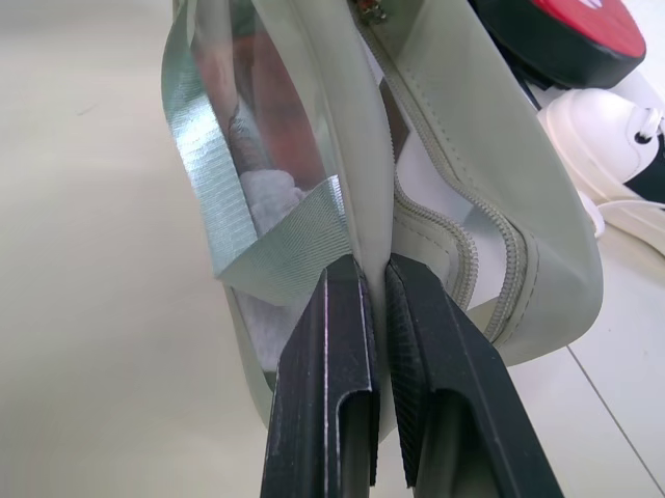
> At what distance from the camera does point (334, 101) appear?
8.8 cm.
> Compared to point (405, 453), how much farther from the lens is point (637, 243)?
29.2 cm.
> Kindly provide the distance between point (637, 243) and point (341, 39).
38.8 cm.
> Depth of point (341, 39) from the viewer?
8.9 cm.
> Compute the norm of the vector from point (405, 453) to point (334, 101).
7.0 cm.
